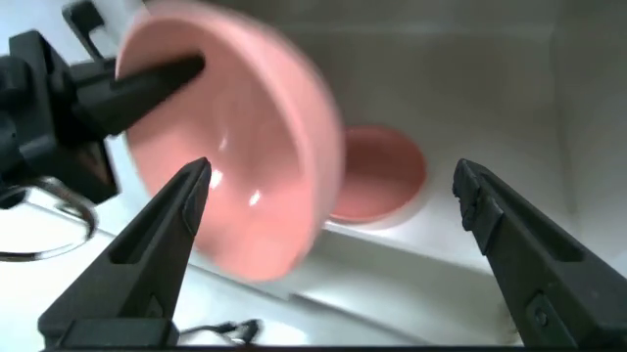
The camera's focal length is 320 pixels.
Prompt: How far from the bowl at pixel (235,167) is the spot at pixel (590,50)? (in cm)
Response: 44.0 cm

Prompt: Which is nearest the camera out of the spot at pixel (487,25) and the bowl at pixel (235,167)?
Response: The bowl at pixel (235,167)

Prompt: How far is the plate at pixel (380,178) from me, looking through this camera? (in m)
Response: 0.377 m

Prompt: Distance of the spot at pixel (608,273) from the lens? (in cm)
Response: 7.1 cm

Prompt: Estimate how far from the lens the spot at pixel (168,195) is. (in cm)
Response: 9.9 cm

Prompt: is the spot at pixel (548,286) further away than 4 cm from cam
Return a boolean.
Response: True

